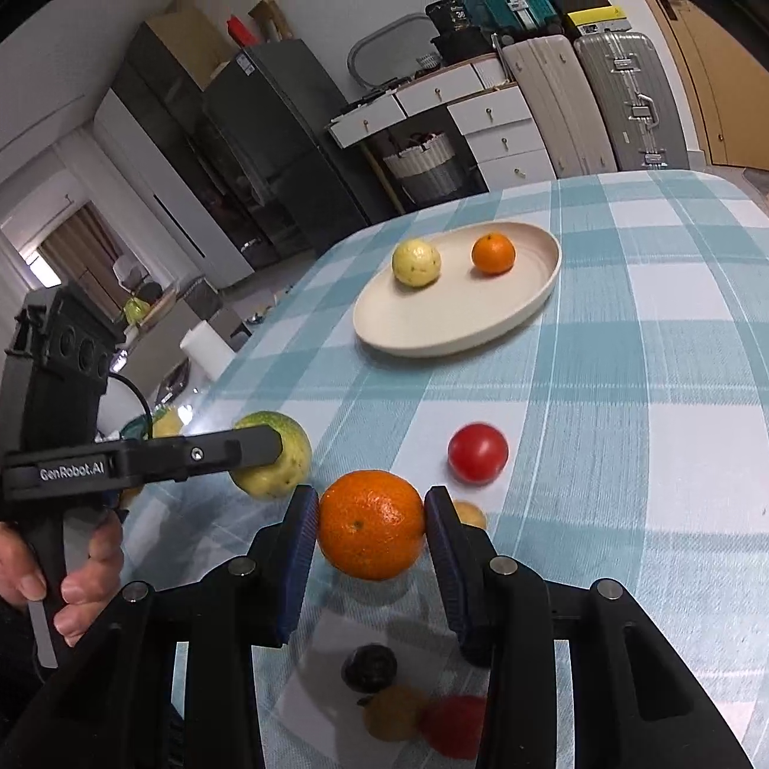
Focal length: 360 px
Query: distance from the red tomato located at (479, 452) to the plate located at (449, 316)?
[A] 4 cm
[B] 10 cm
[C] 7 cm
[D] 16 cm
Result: [D] 16 cm
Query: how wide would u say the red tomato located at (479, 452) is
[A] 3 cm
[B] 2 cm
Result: [A] 3 cm
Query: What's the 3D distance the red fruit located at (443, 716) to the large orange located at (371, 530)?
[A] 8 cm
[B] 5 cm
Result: [A] 8 cm
